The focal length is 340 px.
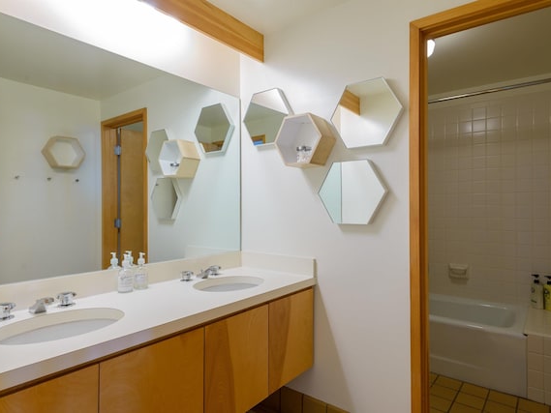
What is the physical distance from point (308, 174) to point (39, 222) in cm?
128

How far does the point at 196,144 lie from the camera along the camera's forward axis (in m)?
2.07

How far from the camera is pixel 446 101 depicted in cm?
289

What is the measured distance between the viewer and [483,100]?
9.37ft

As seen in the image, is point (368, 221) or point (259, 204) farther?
point (259, 204)

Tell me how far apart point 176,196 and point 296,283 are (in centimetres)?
84

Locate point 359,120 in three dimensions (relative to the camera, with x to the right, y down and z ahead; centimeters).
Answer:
(42, -43, 170)

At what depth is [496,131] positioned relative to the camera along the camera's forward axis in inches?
111

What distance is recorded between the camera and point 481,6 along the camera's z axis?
1.39 m

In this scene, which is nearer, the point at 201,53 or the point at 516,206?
the point at 201,53

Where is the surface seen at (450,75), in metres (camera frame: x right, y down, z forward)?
(1.37, -1.03, 2.64)

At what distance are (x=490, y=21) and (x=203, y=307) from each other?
66.3 inches

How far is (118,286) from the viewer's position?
1545mm

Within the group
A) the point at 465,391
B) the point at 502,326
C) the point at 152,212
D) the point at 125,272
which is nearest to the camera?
the point at 125,272

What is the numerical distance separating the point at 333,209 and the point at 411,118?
58cm

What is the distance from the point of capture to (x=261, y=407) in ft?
6.73

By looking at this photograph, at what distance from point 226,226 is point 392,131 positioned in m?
1.15

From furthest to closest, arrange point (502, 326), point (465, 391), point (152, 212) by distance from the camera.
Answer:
point (502, 326) → point (465, 391) → point (152, 212)

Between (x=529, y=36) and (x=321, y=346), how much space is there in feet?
7.29

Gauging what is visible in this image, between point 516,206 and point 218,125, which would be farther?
point 516,206

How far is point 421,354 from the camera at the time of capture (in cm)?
153

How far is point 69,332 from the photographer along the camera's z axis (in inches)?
50.0

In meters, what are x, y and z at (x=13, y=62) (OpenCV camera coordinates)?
(-1.01, -0.55, 1.32)
